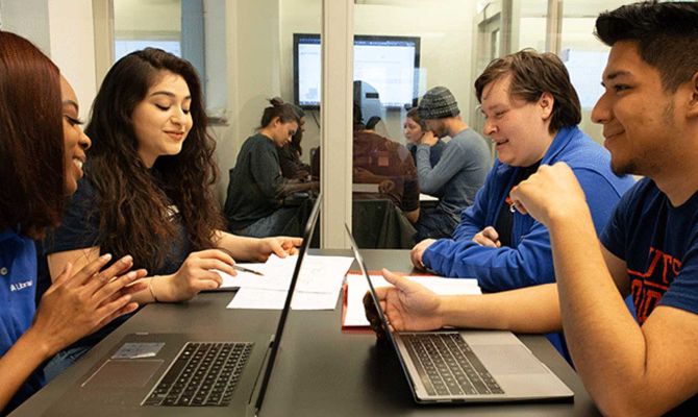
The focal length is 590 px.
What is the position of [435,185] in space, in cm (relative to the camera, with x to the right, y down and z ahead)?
(47, -13, 318)

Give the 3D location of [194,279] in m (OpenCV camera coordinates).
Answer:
(-0.36, 0.17, 1.38)

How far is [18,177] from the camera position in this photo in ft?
3.58

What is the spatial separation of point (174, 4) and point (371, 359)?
2708mm

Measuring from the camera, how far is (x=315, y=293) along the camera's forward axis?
145 centimetres

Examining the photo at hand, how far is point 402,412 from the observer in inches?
33.7

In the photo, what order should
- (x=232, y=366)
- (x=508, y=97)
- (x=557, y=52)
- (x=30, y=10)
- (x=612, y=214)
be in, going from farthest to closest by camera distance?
(x=557, y=52) > (x=30, y=10) > (x=508, y=97) > (x=612, y=214) > (x=232, y=366)

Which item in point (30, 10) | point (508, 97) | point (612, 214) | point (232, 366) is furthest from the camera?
point (30, 10)

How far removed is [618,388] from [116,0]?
313 cm

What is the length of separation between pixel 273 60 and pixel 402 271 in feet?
5.87

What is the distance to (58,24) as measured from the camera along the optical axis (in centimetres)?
287

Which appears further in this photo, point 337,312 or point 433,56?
point 433,56

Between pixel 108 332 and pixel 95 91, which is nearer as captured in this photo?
pixel 108 332

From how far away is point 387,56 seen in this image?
3.10 m

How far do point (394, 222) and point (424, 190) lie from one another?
0.25 m

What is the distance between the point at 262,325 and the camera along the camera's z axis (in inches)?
48.6

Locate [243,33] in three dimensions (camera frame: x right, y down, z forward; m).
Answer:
(-0.56, -0.92, 3.09)

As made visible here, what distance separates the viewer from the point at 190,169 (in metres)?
2.08

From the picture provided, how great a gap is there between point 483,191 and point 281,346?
1128 mm

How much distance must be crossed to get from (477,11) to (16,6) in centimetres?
227

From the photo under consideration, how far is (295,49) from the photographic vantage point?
3.06 meters

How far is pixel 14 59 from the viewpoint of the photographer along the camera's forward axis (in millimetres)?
1083

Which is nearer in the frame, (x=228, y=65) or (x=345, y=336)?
(x=345, y=336)
